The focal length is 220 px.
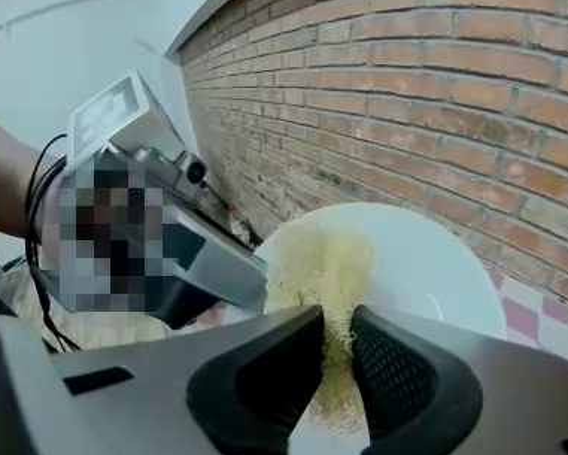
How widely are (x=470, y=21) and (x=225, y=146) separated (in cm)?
145.6

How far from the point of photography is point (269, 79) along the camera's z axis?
737 mm

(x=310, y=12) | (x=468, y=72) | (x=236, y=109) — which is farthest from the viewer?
(x=236, y=109)

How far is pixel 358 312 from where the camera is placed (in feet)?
0.32

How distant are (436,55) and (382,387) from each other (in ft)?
1.56

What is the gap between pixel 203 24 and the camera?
106.6 centimetres

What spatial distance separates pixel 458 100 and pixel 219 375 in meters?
0.47

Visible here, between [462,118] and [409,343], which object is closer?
[409,343]

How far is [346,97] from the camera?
1.609ft

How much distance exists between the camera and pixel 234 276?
116 mm

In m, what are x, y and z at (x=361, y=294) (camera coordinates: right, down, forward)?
(0.036, 0.033, 0.102)

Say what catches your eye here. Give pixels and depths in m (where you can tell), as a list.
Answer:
- scrubber [318, 266]: 0.110 m
- plate [452, 266]

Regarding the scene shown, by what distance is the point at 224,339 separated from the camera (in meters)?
0.08

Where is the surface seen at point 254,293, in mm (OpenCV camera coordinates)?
(-16, 34, 118)

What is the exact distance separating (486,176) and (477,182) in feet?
0.07

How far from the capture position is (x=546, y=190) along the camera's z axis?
20.8 centimetres

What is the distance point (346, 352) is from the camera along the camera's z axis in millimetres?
103

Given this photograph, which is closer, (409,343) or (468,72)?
(409,343)
